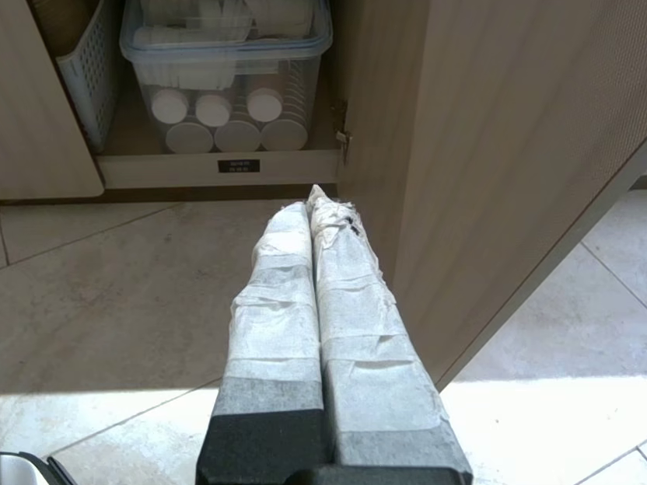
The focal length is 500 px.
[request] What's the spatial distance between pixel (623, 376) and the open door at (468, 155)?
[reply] around 58.5 centimetres
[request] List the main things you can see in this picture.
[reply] Taped gripper, open cabinet, clear plastic bin, white basket, tiled floor
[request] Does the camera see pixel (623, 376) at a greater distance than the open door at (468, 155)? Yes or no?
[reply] yes
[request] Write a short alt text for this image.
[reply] A gripper wrapped in white tape points toward an open low cabinet above a sunlit tiled floor.
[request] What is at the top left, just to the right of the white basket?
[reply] A clear plastic bin of white cups
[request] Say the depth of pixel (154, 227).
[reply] around 87.7 centimetres
